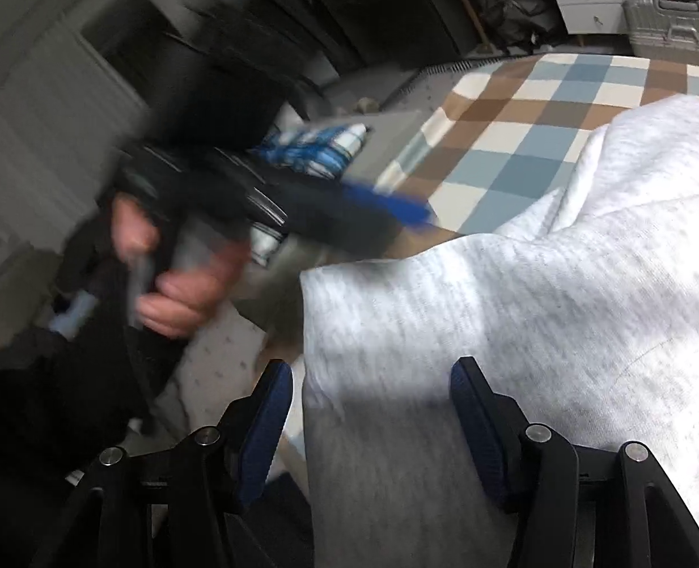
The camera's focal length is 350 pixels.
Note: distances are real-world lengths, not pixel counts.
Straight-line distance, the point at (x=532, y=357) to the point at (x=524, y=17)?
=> 187.4 cm
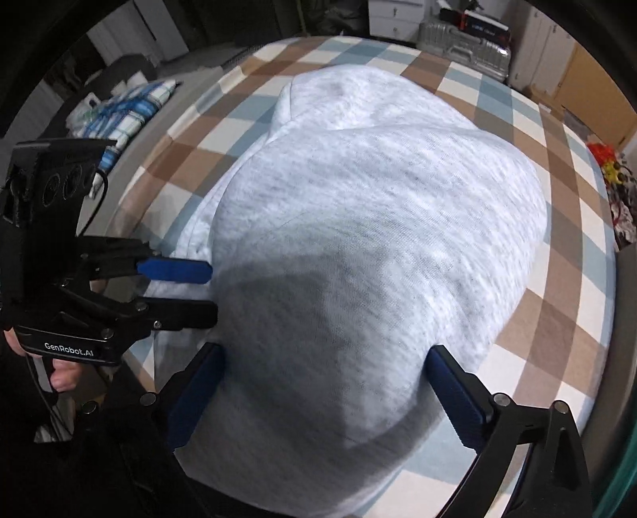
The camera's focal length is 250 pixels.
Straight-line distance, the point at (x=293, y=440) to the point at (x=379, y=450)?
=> 4.5 cm
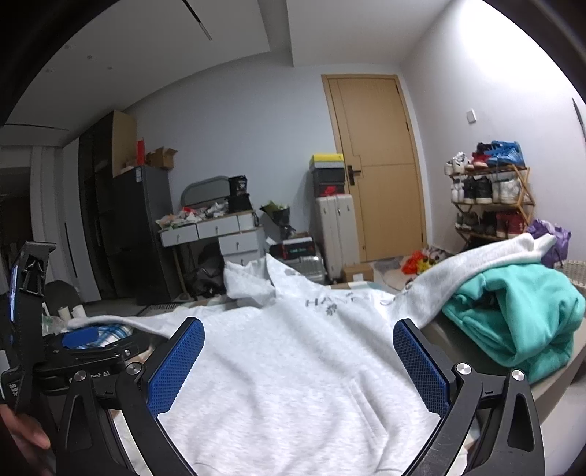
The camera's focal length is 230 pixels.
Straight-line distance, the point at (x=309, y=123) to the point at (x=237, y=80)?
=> 98.7 cm
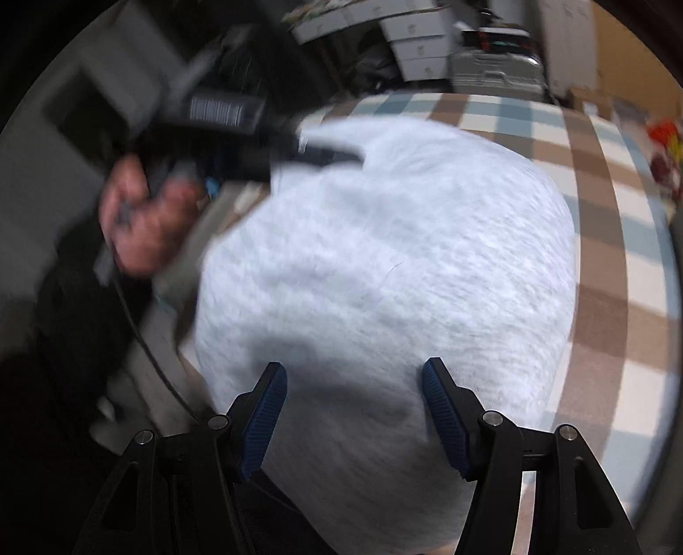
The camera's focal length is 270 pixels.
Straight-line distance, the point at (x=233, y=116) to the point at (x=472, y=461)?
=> 18.1 cm
